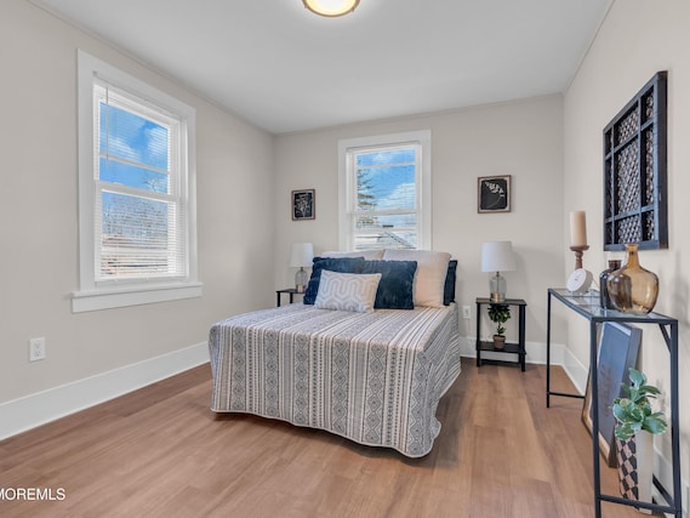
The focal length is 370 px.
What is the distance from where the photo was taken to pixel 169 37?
2483mm

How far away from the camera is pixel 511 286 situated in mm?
3680

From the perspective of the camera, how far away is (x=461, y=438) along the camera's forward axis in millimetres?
2073

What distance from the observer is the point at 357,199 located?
4.25 metres

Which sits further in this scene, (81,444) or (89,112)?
(89,112)

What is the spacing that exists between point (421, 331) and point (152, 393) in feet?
6.68

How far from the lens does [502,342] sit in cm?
347

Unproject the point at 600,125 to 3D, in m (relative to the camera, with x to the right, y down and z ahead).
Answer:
(1.64, -0.86, 2.43)

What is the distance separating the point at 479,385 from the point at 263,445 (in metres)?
1.79

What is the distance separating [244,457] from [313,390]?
48 centimetres

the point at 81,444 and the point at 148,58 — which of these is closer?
the point at 81,444

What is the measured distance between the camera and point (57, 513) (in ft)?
4.66

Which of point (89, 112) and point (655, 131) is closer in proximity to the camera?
point (655, 131)

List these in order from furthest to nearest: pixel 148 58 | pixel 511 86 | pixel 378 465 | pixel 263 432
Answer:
pixel 511 86 > pixel 148 58 > pixel 263 432 > pixel 378 465

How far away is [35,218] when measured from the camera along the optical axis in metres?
2.15

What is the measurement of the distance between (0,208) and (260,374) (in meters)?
1.73

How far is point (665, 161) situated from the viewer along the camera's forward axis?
1.59 m

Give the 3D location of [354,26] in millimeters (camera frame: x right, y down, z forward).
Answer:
(60, -1515, 2406)

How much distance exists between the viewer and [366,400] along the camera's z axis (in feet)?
6.29

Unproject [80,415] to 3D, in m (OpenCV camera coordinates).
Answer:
(-1.69, 1.00, 2.30)

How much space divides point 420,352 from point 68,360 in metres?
2.22

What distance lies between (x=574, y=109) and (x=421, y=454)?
298 cm

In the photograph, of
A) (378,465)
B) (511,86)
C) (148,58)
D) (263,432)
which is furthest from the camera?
(511,86)
